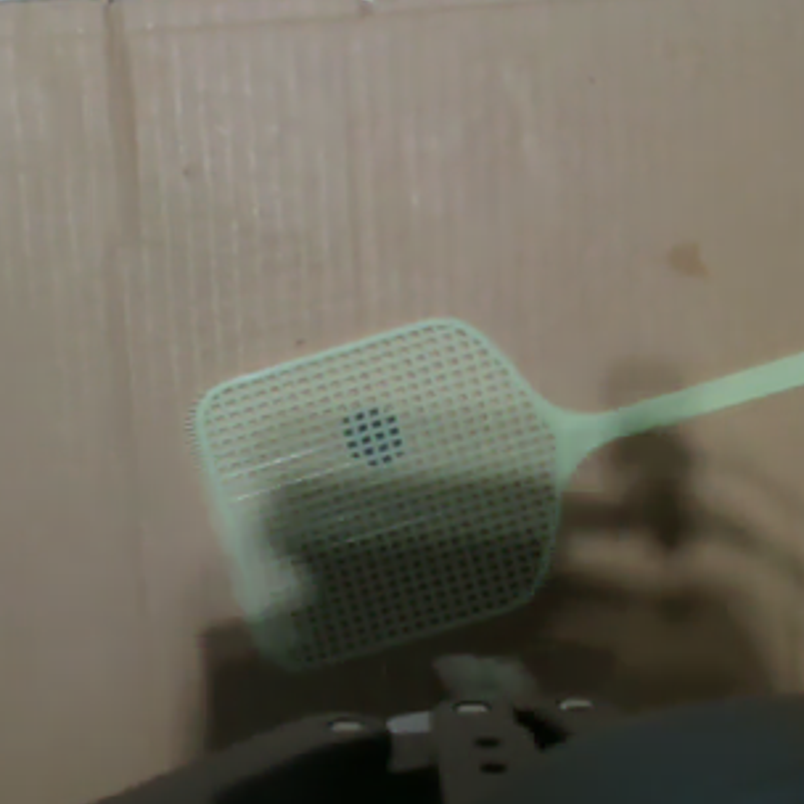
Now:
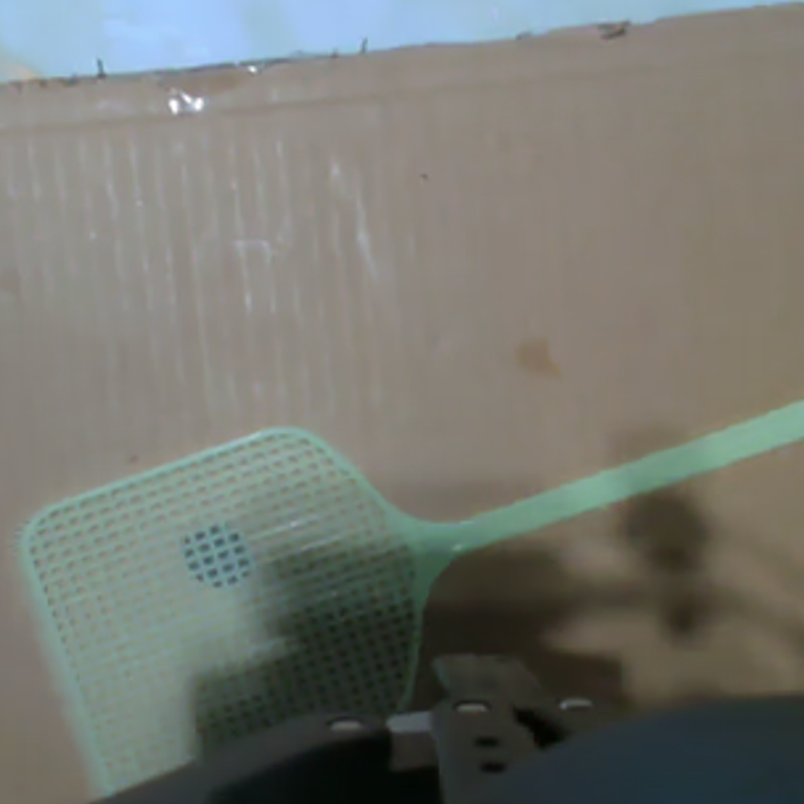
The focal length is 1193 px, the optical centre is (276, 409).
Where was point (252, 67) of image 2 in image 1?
out of view
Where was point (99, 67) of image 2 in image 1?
out of view
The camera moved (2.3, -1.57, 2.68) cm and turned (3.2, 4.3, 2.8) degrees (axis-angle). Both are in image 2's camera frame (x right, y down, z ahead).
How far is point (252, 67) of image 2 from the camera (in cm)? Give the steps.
Same point in image 1: out of view, so can't triangulate
Depth by eye ≈ 38.5 cm
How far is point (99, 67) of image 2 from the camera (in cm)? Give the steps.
Same point in image 1: out of view, so can't triangulate
Depth by eye ≈ 38.1 cm
